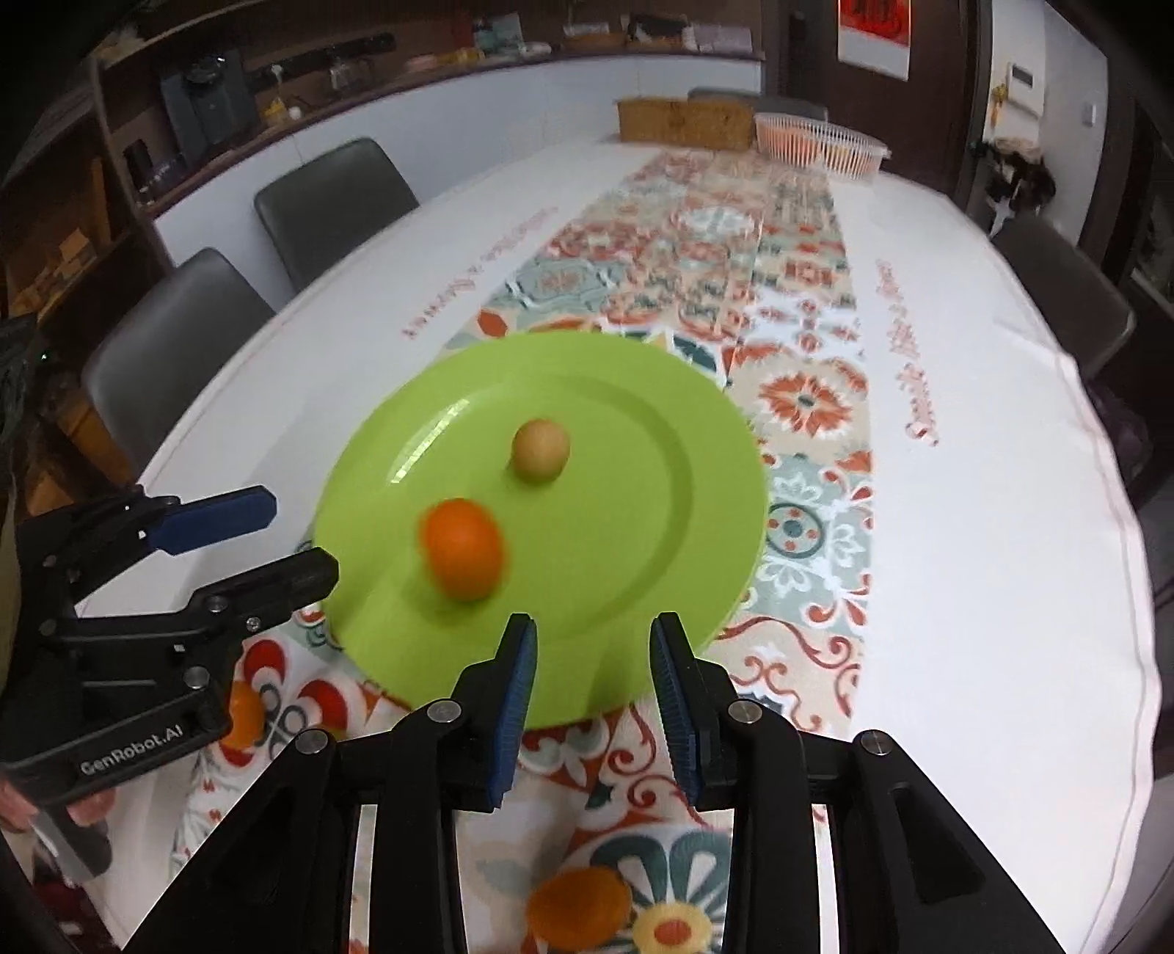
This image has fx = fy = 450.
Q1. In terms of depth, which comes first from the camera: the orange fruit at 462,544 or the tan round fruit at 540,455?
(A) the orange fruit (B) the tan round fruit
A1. A

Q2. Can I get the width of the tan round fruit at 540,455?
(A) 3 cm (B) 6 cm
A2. A

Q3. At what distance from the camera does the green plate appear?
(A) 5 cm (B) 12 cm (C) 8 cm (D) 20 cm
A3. D

